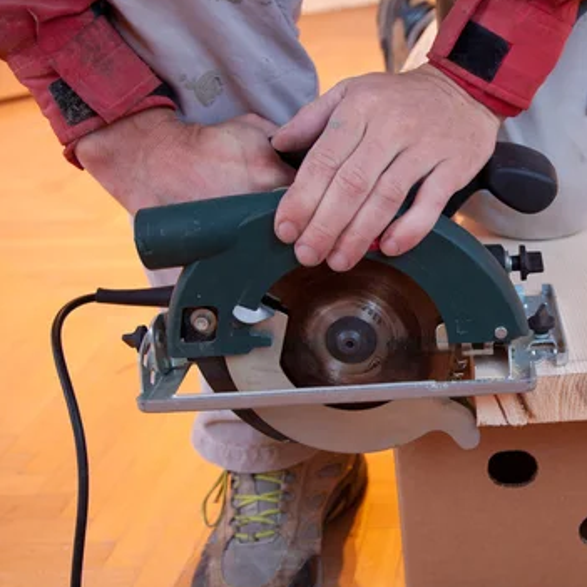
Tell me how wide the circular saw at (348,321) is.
0.20 m
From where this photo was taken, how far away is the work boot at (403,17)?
1.93 m
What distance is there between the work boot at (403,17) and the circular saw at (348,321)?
1.01 m
